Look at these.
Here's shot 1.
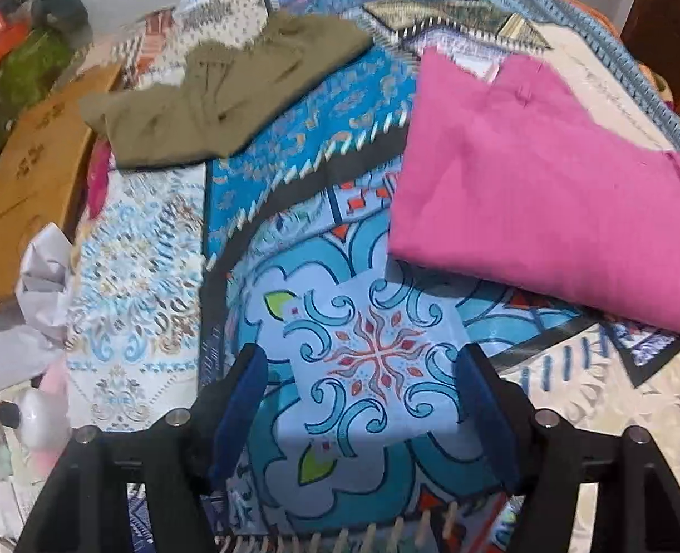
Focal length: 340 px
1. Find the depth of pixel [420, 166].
5.5 inches
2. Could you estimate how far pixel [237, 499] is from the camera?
5.2 inches
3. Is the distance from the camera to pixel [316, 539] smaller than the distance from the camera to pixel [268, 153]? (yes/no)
yes
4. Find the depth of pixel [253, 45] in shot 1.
15.2 inches
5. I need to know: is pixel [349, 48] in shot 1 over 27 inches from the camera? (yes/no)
no
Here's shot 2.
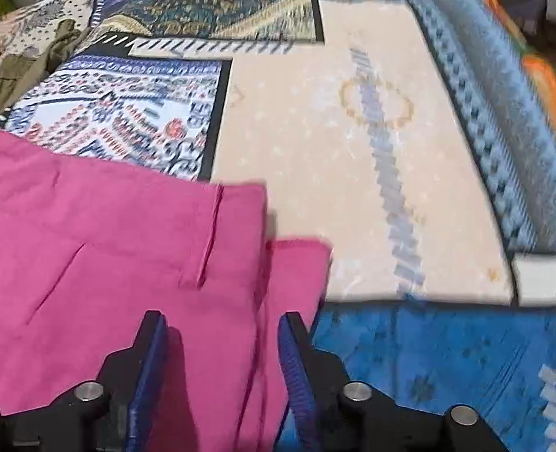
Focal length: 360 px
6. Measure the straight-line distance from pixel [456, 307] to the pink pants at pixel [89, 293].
6.4 inches
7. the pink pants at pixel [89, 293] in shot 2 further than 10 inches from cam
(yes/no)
no
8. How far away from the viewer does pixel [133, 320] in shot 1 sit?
8.8 inches
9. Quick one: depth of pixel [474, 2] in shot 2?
11.1 inches
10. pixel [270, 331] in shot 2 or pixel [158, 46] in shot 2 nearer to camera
pixel [270, 331] in shot 2
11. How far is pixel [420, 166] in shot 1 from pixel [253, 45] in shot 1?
15.7 inches
